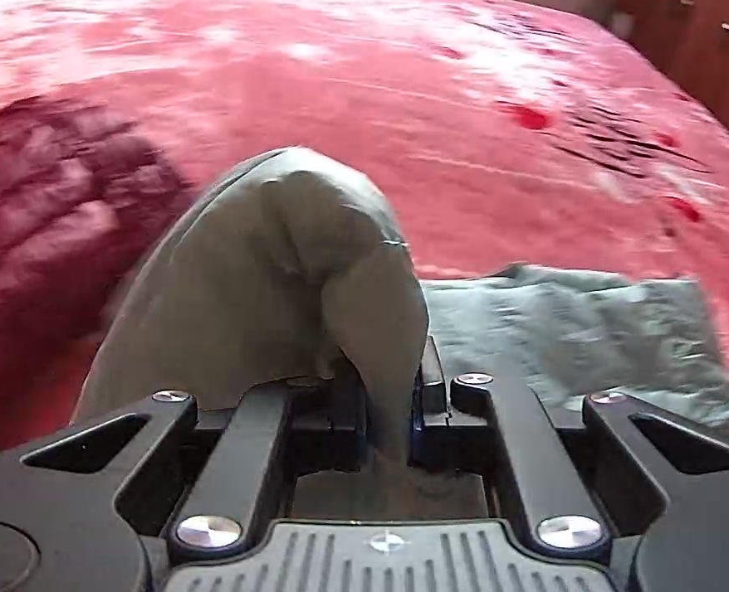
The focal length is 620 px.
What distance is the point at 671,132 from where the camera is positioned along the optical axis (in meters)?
0.872

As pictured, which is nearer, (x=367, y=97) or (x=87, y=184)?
(x=87, y=184)

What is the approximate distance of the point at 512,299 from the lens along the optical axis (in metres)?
0.416

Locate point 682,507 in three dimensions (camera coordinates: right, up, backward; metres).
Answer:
(0.037, -0.027, -0.064)

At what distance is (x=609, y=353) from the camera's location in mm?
400

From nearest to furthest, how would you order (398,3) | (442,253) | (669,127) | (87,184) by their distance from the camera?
(87,184), (442,253), (669,127), (398,3)

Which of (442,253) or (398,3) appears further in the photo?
(398,3)

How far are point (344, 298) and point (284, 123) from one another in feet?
1.897

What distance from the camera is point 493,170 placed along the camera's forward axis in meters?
0.651

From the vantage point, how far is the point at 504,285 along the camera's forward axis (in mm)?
440

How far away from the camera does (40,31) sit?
0.742 m

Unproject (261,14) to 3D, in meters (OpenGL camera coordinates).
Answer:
(-0.174, 0.458, -0.933)

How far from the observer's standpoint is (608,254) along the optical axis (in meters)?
0.574

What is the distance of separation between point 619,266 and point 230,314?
520 mm

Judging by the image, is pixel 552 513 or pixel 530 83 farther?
pixel 530 83

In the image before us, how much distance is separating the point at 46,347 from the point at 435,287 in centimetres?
25.8

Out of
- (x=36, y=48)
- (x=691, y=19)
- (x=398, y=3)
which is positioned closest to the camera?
(x=36, y=48)

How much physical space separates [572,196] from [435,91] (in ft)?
0.862

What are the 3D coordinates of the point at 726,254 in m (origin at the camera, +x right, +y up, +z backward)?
(0.411, 0.036, -0.619)

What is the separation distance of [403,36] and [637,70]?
0.521 metres

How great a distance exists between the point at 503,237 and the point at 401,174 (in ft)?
0.416

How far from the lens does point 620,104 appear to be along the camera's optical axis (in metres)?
0.920

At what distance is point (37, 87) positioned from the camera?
616 millimetres
